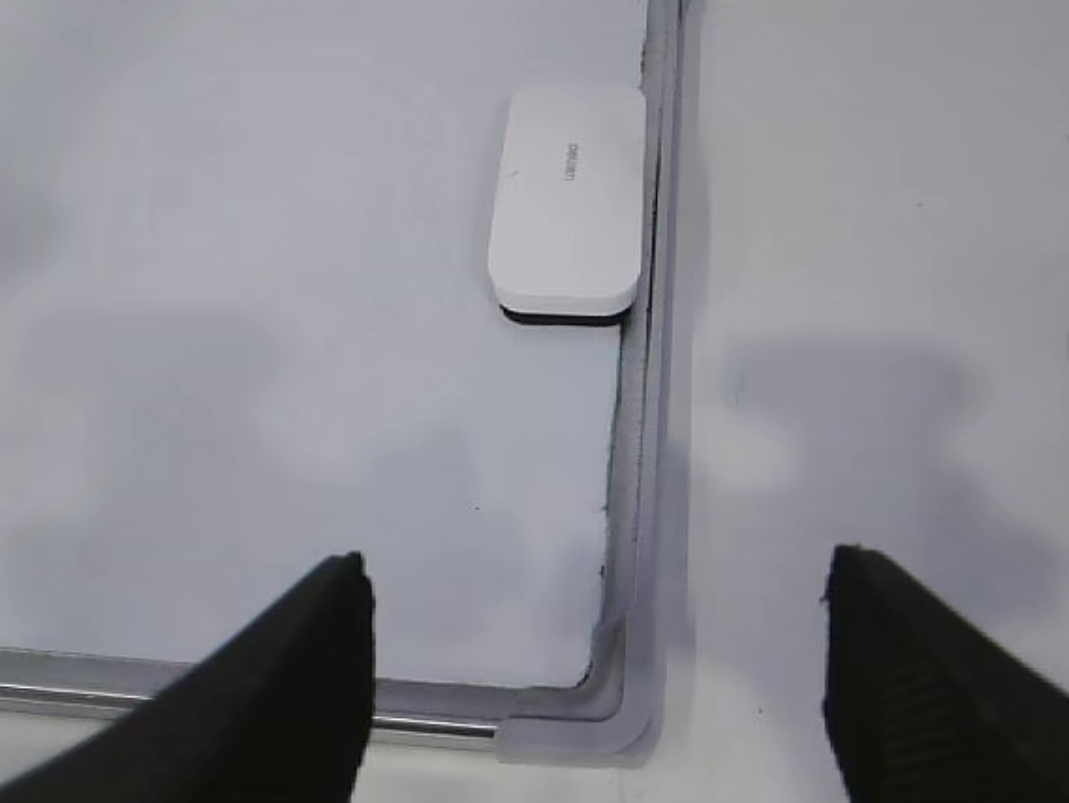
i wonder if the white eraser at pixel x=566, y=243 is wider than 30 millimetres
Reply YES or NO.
YES
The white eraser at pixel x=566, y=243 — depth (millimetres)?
Roughly 369 millimetres
